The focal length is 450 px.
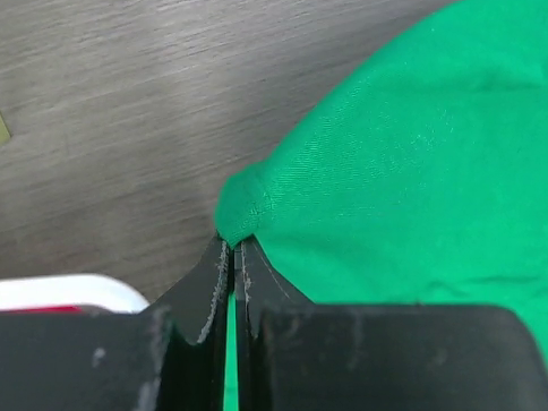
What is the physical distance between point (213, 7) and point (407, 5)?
0.14 m

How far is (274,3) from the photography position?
31.5cm

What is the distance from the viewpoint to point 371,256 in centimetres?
31.5

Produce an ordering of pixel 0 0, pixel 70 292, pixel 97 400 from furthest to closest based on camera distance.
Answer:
pixel 0 0 → pixel 70 292 → pixel 97 400

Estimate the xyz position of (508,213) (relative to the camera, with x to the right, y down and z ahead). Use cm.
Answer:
(17.1, 0.6, 33.4)

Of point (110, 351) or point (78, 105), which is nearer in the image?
point (110, 351)

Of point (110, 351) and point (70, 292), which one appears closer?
point (110, 351)

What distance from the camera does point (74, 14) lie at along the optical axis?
296 millimetres

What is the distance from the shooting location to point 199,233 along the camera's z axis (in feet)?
1.02

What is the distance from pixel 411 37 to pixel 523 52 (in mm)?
90

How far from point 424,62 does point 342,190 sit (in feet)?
0.33

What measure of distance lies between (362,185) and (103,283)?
177mm

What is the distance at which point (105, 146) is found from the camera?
0.30 m

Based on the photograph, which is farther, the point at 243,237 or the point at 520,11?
the point at 520,11

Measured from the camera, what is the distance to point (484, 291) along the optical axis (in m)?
0.34

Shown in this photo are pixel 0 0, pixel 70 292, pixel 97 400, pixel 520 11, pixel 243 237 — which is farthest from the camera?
pixel 520 11

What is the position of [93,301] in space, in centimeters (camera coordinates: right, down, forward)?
(-8.4, 4.5, 20.3)

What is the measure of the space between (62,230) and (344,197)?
194 millimetres

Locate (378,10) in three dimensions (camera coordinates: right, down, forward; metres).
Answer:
(0.077, -0.144, 0.326)

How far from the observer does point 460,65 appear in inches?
11.97

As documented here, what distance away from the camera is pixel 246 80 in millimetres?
314

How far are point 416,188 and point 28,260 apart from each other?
27.3 cm

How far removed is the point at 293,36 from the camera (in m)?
0.32
